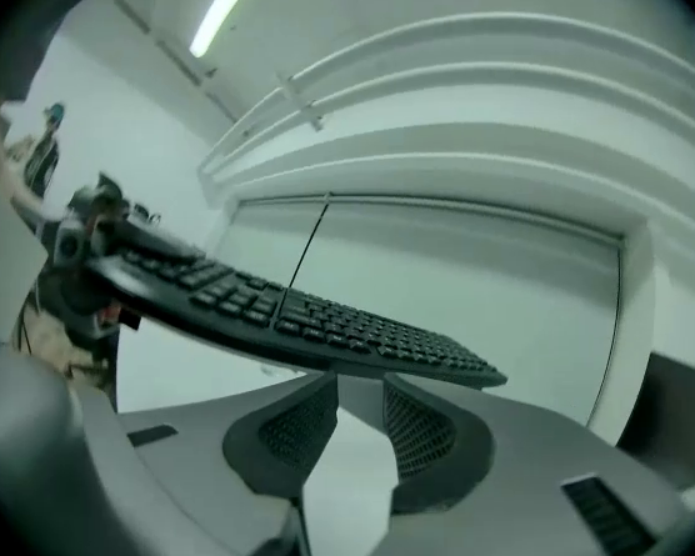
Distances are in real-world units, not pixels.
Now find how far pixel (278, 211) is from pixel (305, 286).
3.4 ft
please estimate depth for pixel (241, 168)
6.8 ft
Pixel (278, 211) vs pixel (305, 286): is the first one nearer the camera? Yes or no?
no
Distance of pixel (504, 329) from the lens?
2.1 ft
